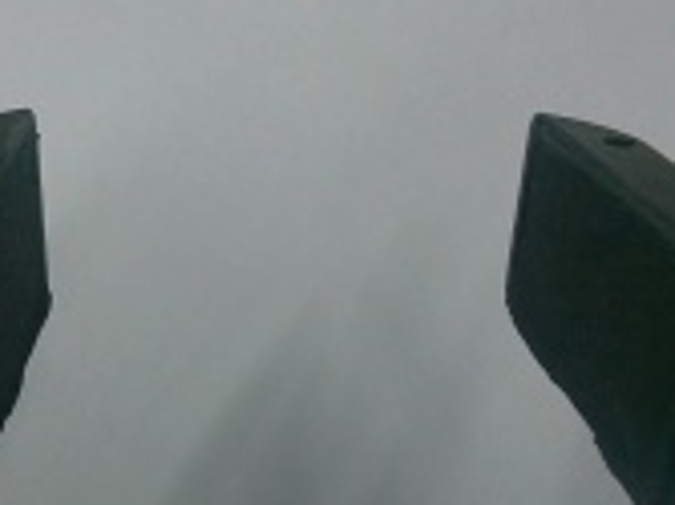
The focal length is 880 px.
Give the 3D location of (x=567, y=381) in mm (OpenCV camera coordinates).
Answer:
(24, 14, 99)

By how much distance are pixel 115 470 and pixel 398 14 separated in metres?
0.110

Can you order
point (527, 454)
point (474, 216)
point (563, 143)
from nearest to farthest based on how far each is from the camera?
point (563, 143), point (527, 454), point (474, 216)

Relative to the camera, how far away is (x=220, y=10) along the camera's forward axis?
182 mm

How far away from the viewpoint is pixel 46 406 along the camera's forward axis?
0.131m

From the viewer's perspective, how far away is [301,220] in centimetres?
15.4

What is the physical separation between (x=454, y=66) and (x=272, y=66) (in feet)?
0.119

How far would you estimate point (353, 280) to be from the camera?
0.488 feet

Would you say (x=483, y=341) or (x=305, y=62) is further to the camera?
(x=305, y=62)

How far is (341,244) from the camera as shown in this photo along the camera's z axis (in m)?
0.152

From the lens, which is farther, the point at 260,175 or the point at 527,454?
the point at 260,175

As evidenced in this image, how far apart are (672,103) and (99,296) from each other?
0.116 metres

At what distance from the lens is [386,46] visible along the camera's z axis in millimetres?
180

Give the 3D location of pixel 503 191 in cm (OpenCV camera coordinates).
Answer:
(2.9, -1.1, 16.2)

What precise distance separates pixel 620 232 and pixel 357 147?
8.1 cm

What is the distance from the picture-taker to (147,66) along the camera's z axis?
0.562 ft

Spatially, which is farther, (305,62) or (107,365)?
(305,62)

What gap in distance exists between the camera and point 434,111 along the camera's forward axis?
171 millimetres

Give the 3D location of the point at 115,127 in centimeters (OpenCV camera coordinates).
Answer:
(-4.2, -2.4, 16.2)

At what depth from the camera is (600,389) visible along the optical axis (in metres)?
0.093

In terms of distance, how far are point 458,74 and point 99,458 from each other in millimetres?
101

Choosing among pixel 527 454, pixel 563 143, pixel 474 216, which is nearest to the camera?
pixel 563 143
